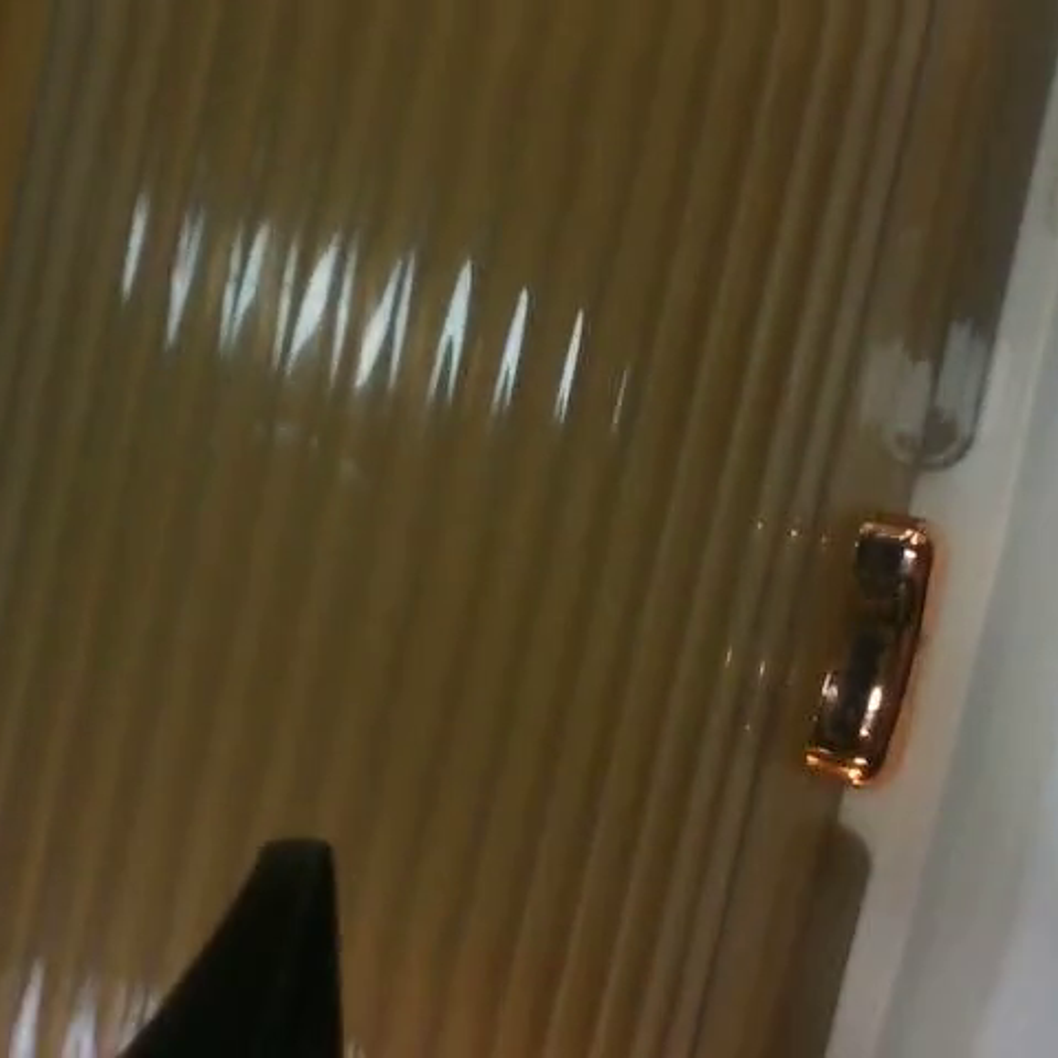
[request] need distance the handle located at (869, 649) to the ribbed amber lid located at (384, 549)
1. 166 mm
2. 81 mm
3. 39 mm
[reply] 2. 81 mm
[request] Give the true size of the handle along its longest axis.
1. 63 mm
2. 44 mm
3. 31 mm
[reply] 2. 44 mm
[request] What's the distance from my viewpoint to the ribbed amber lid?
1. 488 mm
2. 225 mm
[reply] 2. 225 mm
